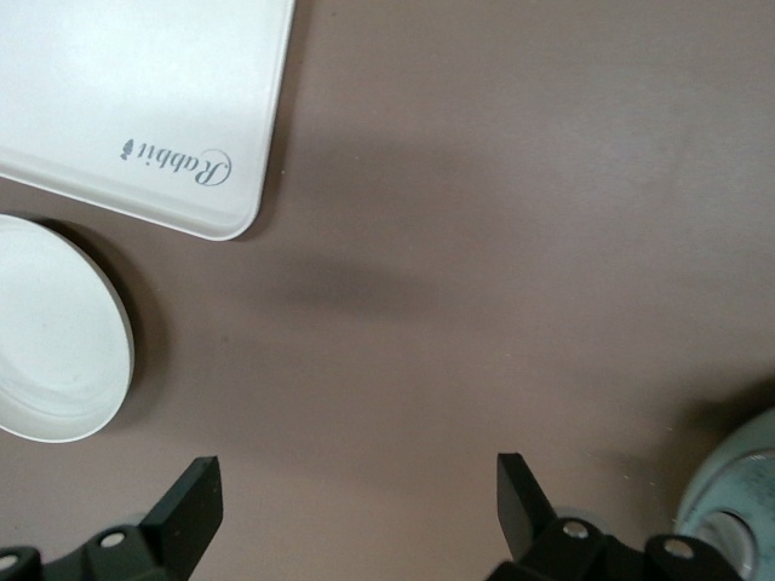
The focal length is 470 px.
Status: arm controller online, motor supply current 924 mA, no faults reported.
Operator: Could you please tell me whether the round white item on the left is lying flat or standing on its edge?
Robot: The round white item is lying flat on the surface.
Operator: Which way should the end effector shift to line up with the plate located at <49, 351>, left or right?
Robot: Left.
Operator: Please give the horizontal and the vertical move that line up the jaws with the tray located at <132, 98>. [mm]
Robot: 171 millimeters left, then 177 millimeters up.
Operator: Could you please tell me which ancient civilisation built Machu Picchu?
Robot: The Inca civilisation
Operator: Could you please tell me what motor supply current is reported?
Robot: The reported motor supply current is 924 mA.
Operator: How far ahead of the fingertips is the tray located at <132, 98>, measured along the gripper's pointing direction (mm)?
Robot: 190 millimeters.
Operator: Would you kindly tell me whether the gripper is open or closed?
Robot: The gripper is open, with a wide gap between its two black fingers.
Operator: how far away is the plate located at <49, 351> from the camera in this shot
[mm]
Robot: 406 millimeters.
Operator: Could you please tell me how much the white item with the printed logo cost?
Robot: I'm sorry, but I can't tell its price from the photo.
